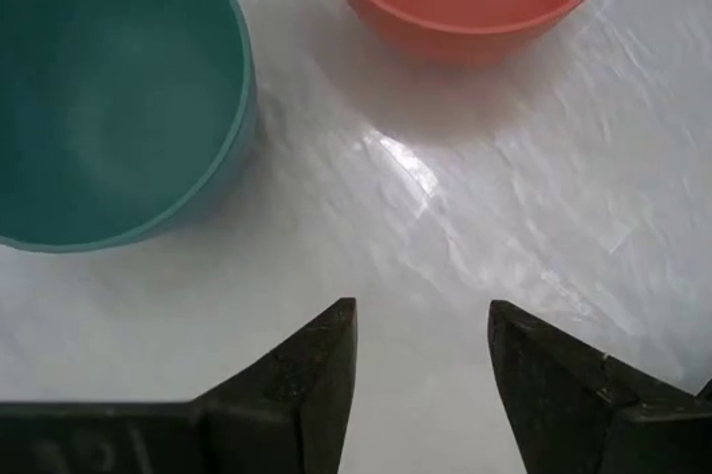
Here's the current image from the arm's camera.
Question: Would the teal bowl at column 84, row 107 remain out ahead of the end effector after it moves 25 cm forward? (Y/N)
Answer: N

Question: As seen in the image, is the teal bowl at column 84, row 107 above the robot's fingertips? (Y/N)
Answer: Y

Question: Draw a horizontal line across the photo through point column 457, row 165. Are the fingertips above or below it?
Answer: Below

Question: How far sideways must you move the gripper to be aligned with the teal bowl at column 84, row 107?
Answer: Left 18.5 cm

